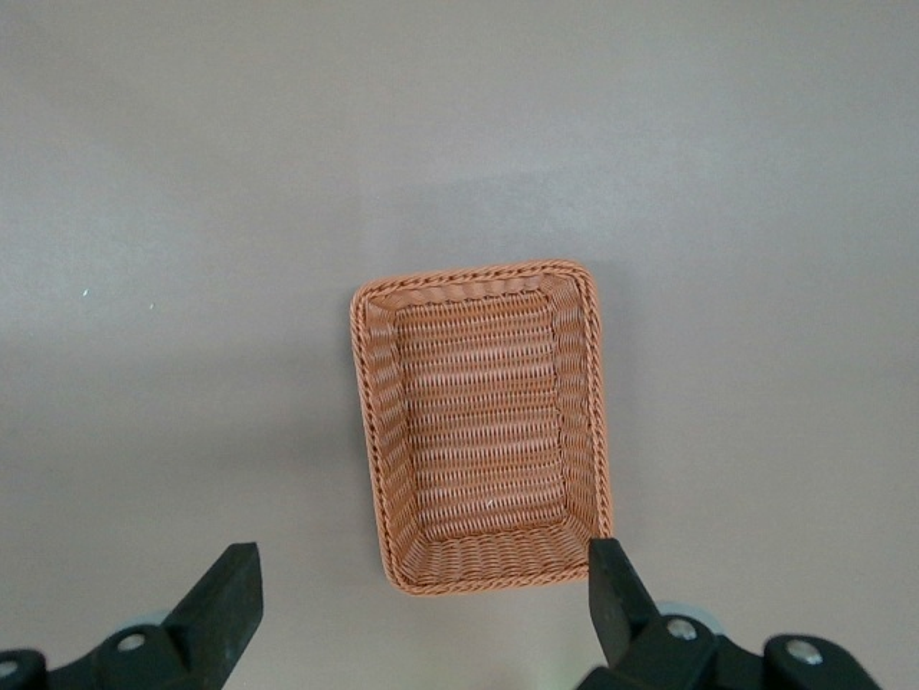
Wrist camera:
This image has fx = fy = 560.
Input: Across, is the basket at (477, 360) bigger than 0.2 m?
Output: yes
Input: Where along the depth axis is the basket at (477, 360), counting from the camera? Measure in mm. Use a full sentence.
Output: The range from the camera to the basket at (477, 360) is 609 mm.
